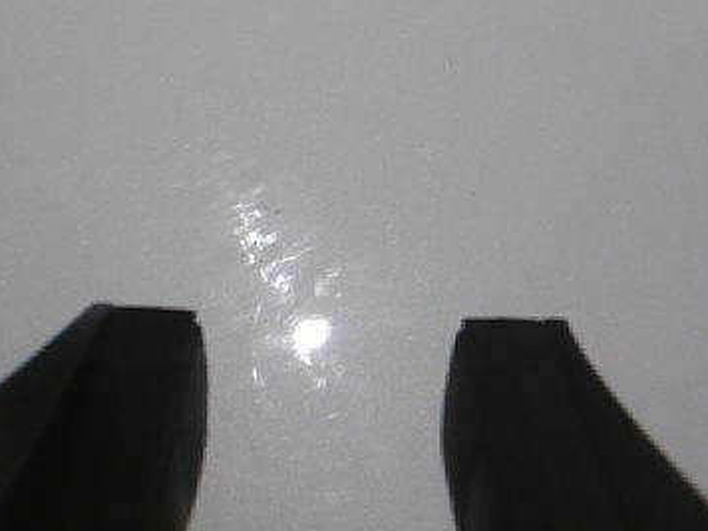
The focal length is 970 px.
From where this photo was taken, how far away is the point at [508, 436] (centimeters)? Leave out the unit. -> 9.6
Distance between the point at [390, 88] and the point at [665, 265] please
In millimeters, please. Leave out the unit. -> 147
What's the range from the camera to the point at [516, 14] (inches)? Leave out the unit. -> 18.5
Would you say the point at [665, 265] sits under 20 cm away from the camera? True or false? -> false
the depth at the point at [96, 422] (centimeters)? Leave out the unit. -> 9.7
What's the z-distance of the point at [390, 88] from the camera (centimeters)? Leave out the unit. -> 45.0
